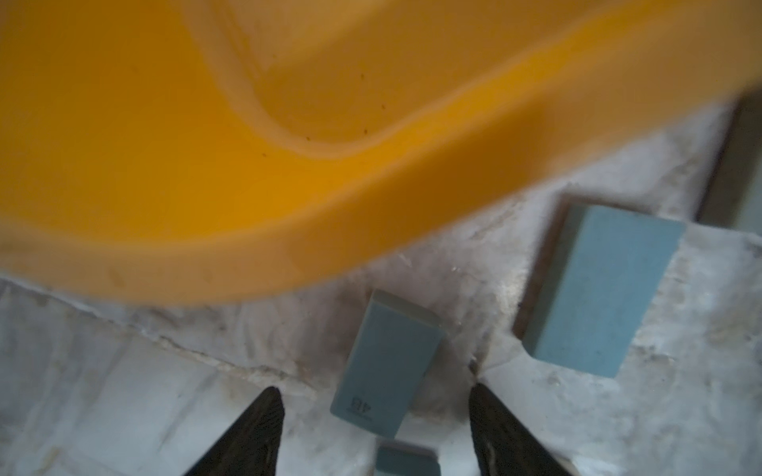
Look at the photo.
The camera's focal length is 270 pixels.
Is the blue eraser near (395, 461) within a radius of 40 millimeters around the gripper fingertips?
A) No B) Yes
-> B) Yes
In your own frame, how far and which ways do you need to move to touch the blue-grey eraser near (615, 248)?
A) left by 62 millimeters, down by 56 millimeters, back by 0 millimeters B) right by 62 millimeters, up by 56 millimeters, back by 0 millimeters C) left by 62 millimeters, up by 56 millimeters, back by 0 millimeters D) right by 62 millimeters, down by 56 millimeters, back by 0 millimeters
-> B) right by 62 millimeters, up by 56 millimeters, back by 0 millimeters
